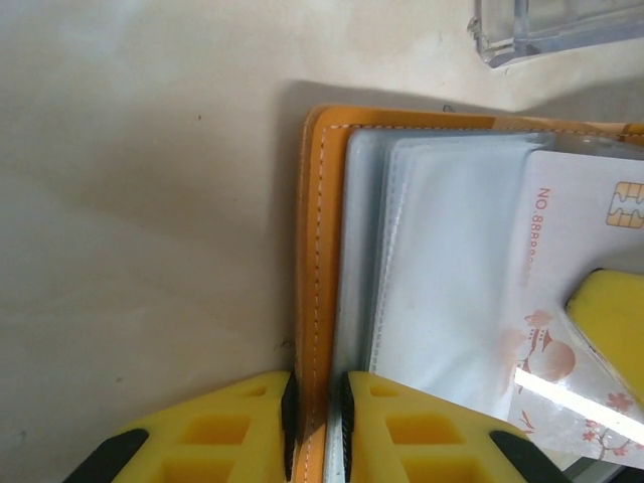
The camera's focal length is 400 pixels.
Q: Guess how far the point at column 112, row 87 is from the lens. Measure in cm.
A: 5.9 centimeters
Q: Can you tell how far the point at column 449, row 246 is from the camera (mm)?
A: 92 millimeters
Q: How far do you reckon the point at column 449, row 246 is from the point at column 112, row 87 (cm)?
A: 7.4 centimeters
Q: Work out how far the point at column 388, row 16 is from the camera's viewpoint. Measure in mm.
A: 80 millimeters
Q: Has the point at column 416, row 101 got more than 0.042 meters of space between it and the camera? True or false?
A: true
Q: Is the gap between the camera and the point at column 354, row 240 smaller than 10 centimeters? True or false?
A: true
